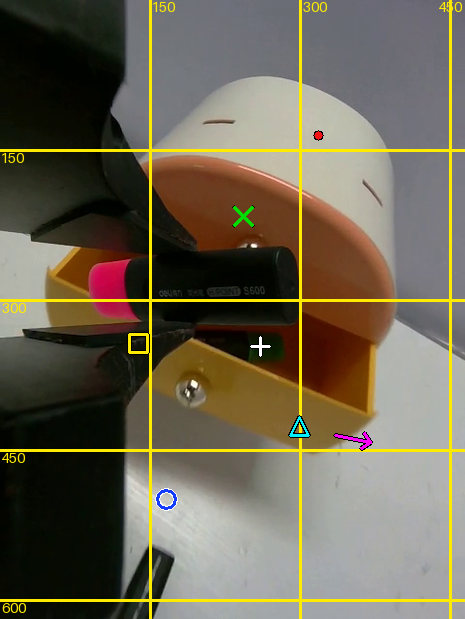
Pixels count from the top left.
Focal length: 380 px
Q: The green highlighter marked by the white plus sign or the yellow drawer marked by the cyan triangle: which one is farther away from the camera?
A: green highlighter
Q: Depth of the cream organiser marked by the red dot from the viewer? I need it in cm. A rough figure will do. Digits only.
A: 26
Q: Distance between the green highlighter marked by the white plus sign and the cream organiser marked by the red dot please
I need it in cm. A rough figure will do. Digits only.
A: 16
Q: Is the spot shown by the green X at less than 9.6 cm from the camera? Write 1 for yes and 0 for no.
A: 0
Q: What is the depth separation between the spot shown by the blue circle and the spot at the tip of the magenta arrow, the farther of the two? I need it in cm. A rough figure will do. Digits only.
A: 9
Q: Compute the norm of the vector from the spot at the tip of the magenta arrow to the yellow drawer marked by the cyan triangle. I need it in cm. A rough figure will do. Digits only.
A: 21
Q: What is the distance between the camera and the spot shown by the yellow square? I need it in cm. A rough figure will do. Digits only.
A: 9
